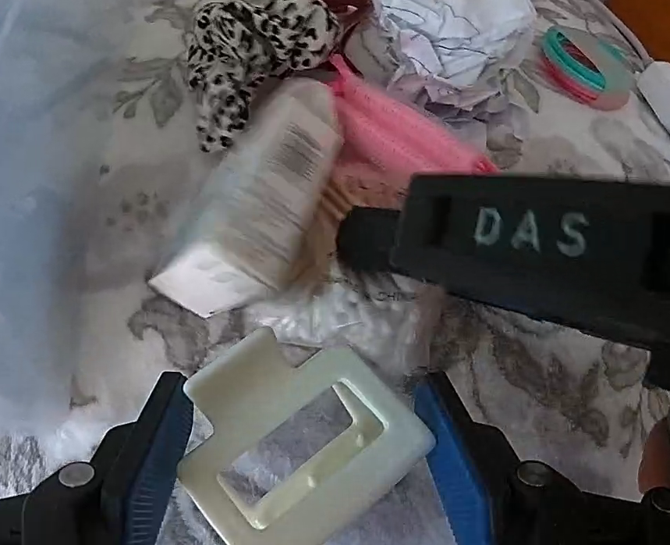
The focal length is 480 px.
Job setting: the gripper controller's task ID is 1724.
Input: So how much further back is the leopard scrunchie near (256, 51) than the spot at (151, 514), then?
Output: approximately 0.084 meters
Input: What is the direct line distance between the spot at (480, 320) and the leopard scrunchie near (256, 51)?
Output: approximately 0.134 meters
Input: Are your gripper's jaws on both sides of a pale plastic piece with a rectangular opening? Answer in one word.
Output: Yes
Input: Determine the distance from the crumpled paper near (451, 35) to the floral cloth near (537, 347).
Output: approximately 0.127 meters
Input: What is the distance between the camera and the floral cloth near (537, 347)?
Output: approximately 0.179 meters
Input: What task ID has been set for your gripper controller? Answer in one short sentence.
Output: The task ID is 1724.
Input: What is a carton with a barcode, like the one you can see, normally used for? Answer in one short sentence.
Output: It is normally used for packaging and protecting a product.
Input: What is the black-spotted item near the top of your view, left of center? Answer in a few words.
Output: A bunched-up animal-print cloth
